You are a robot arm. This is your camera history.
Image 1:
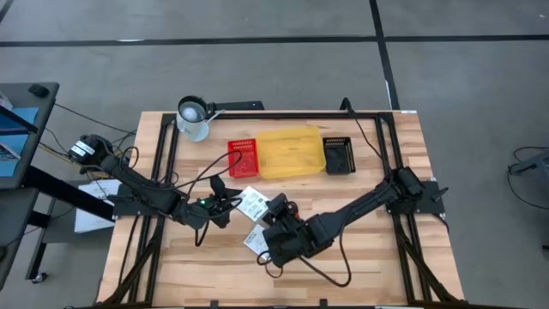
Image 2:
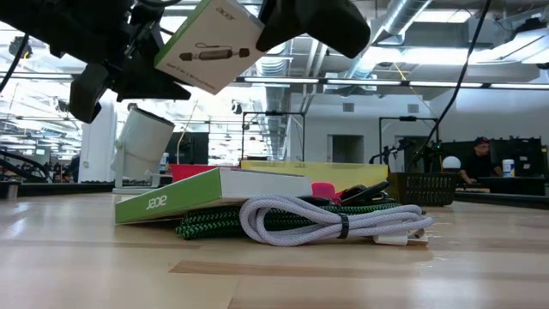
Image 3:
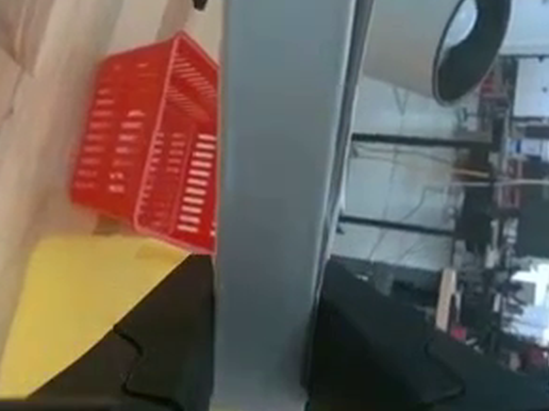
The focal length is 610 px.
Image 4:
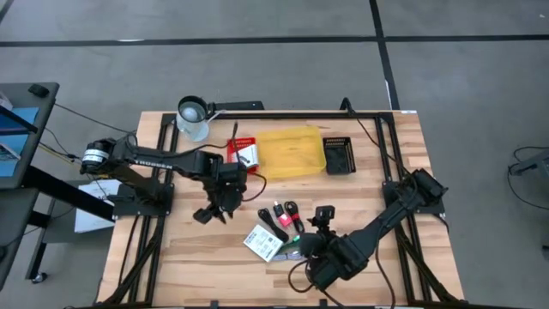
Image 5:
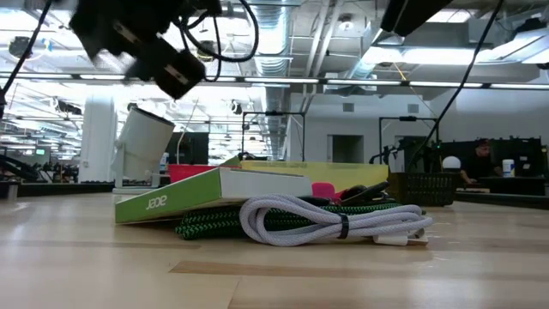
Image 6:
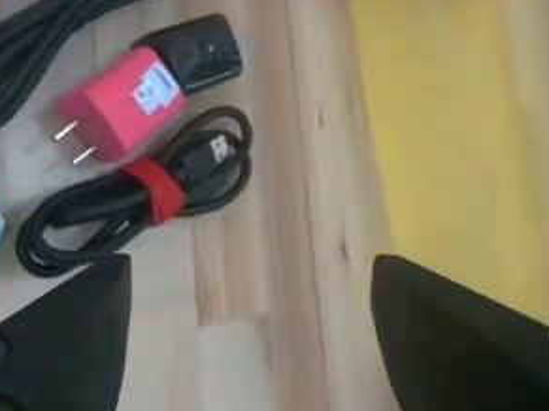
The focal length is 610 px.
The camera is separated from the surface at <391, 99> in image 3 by 362cm.
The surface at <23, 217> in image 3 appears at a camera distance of 31cm.
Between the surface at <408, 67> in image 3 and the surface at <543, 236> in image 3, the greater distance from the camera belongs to the surface at <543, 236> in image 3.
